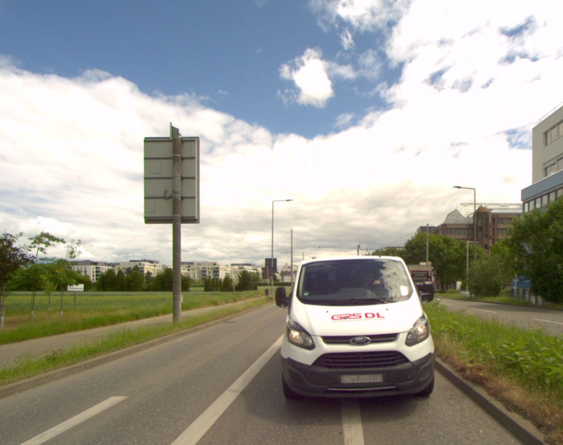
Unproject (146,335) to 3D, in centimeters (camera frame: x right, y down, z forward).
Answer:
(-387, 335, 1009)

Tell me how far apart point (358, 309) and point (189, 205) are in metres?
11.4

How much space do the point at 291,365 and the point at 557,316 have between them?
16.0 metres

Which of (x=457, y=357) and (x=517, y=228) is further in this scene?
(x=517, y=228)

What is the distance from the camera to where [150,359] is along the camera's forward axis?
7.89m

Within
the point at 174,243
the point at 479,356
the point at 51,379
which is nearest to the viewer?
the point at 479,356

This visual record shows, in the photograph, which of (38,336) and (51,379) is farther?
(38,336)

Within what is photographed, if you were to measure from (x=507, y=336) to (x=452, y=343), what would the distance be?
1.22 m

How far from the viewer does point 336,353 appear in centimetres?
338

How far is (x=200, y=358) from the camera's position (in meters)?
7.70

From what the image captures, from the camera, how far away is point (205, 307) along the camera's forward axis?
32945 mm

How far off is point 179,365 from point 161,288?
70.9m

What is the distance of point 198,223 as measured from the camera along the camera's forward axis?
567 inches

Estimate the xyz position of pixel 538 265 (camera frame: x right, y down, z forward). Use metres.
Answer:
(14.36, 2.22, 16.51)

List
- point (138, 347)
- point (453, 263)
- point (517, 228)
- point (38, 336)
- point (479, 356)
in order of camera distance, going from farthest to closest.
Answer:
point (453, 263)
point (517, 228)
point (38, 336)
point (138, 347)
point (479, 356)

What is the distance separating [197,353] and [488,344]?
674 centimetres

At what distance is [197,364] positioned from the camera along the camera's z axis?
23.4ft

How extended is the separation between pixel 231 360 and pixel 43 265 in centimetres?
1953

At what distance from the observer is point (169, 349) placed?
900cm

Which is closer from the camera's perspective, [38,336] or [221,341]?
[221,341]

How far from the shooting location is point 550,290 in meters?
15.9

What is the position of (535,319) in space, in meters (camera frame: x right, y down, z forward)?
(10.81, 3.96, 12.20)

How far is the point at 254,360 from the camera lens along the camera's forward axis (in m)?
7.24
